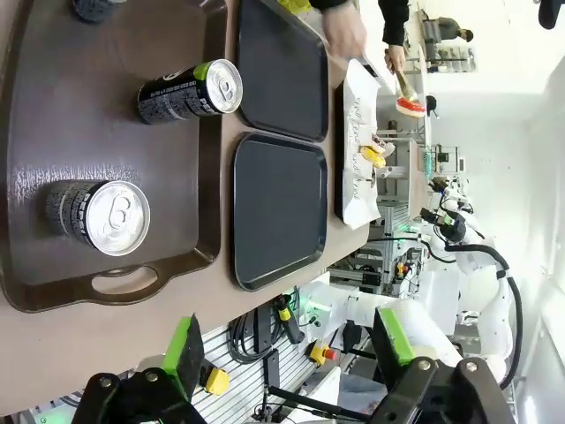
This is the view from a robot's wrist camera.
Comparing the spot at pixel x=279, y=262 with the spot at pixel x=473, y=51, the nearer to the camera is the spot at pixel x=279, y=262.
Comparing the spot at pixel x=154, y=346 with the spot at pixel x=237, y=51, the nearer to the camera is the spot at pixel x=154, y=346.
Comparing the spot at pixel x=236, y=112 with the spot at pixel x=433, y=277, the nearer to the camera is the spot at pixel x=236, y=112.
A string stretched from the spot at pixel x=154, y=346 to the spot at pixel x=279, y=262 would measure 29.9 cm.
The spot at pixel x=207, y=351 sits 65.7 cm from the camera.
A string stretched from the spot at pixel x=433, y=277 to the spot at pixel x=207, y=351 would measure 254.7 cm.
